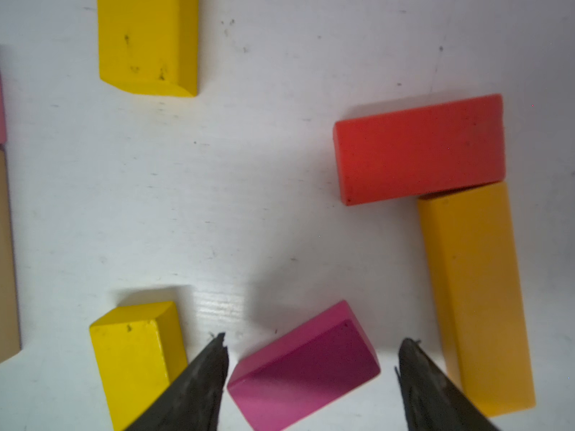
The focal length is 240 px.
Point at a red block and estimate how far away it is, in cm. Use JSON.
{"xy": [419, 149], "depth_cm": 8.9}
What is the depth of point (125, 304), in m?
0.11
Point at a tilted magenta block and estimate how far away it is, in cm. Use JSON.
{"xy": [303, 368], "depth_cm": 9.6}
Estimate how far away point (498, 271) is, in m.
0.09
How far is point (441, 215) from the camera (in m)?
0.09
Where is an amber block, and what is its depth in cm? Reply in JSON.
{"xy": [478, 294], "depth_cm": 9.5}
